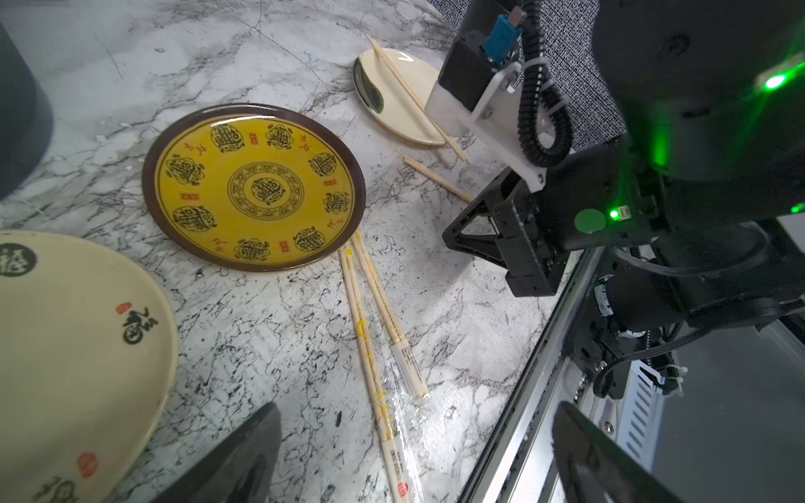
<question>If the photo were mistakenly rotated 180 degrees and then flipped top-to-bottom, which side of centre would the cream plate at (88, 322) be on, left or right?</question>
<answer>right</answer>
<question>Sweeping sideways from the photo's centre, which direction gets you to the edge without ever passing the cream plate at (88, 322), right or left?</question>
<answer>right</answer>
